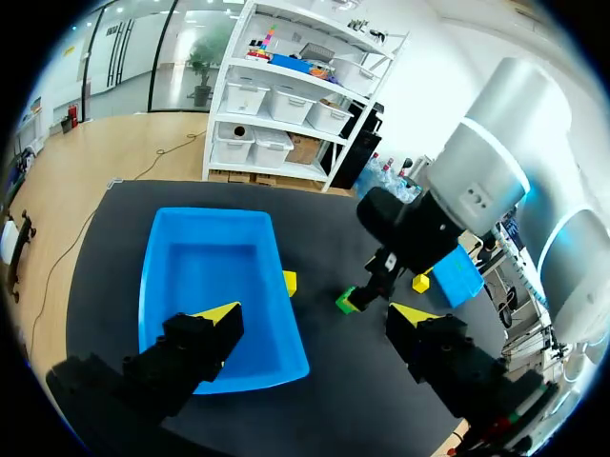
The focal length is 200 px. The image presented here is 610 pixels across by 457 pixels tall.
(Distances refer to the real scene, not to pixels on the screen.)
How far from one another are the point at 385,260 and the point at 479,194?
0.127 meters

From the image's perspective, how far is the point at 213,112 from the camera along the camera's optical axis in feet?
3.431

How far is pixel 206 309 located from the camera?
0.745 ft

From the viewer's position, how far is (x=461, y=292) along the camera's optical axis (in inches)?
15.93

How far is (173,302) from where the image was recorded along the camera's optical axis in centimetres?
21.0

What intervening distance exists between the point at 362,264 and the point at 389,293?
0.202 meters

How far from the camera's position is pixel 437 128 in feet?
7.057

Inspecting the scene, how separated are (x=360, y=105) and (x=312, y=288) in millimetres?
1849

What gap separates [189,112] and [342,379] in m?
3.125

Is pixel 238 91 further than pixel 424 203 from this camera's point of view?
Yes

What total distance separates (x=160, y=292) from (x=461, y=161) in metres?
0.361

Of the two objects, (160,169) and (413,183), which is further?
(413,183)

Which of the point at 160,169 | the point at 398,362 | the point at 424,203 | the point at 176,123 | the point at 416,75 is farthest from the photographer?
the point at 176,123

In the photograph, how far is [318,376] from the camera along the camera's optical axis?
225 millimetres

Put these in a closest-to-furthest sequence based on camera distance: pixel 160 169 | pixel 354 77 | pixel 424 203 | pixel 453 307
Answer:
1. pixel 424 203
2. pixel 453 307
3. pixel 354 77
4. pixel 160 169

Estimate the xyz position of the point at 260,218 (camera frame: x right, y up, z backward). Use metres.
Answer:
(-0.079, 0.021, -0.287)

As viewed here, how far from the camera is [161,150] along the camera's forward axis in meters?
1.364

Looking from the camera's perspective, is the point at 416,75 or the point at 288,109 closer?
the point at 288,109

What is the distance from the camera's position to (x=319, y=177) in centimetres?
180.9

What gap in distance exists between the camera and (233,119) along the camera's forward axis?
112.7 centimetres

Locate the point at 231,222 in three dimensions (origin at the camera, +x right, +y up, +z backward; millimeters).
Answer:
(-120, 15, -272)

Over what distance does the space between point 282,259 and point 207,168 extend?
138.5cm

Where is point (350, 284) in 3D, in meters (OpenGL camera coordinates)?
(0.066, -0.095, -0.359)
